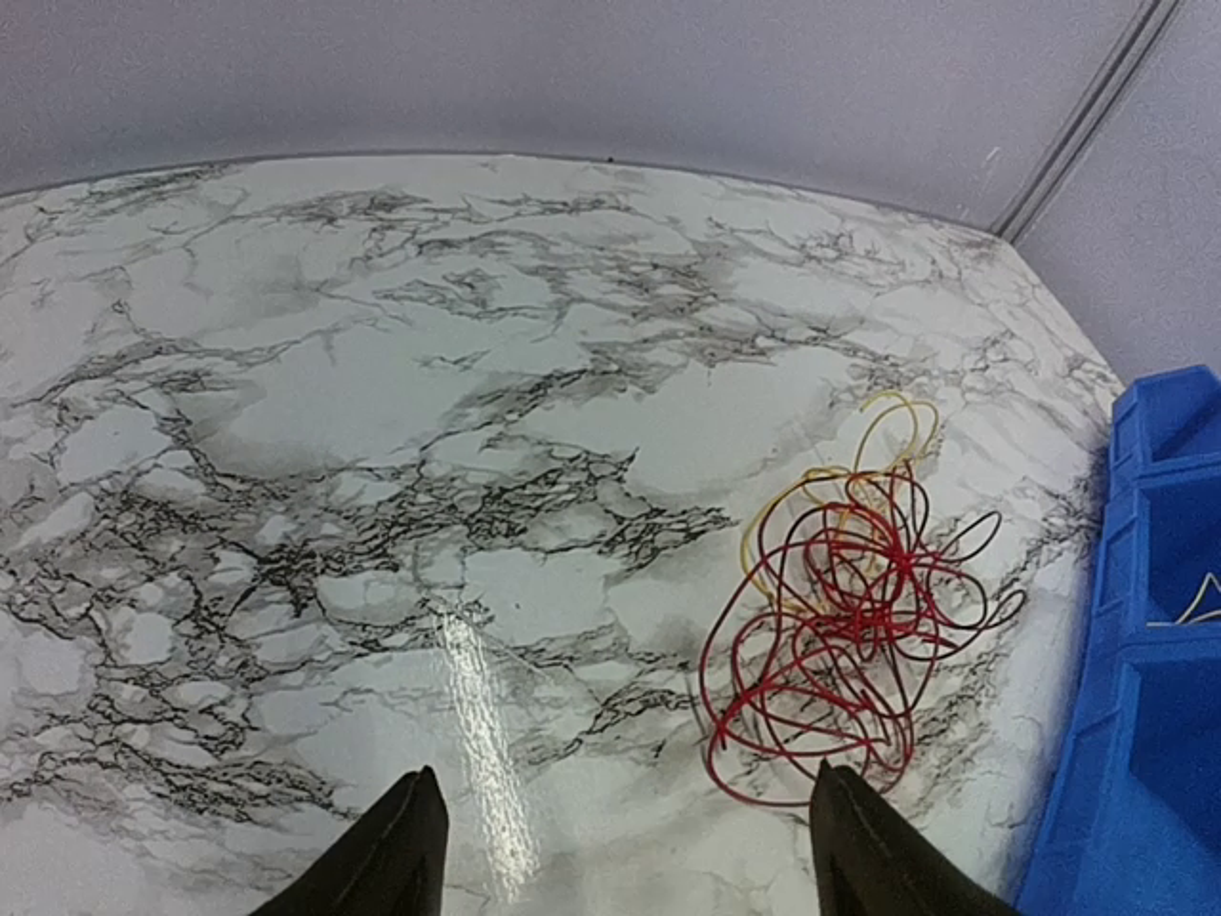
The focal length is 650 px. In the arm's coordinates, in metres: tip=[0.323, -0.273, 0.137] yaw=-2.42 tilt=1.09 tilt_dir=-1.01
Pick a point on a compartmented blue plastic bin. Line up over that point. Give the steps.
Compartmented blue plastic bin: at (1130, 834)
Spot straight below the gripper: (521, 845)
Offset right in the image ≈ 0.325 m
Offset up in the image ≈ -0.034 m
Image right, in the arm's axes = (cos(yaw), sin(yaw)) = (cos(-2.42), sin(-2.42)) = (-0.751, -0.661)
Image up, in the arm's axes = (-sin(yaw), cos(yaw)) = (0.661, -0.751)
Move = offset right * image right + offset up * image up = 0.325 * (-0.751, -0.661) + (-0.034) * (0.661, -0.751) = (-0.267, -0.189) m
New position = tip + move = (0.323, -0.273) + (-0.267, -0.189) = (0.056, -0.462) m
Distance to move = sqrt((-0.267)^2 + (-0.189)^2) = 0.327 m
Lined up to begin with (within 0.02 m)? 0.327 >= 0.02, so no
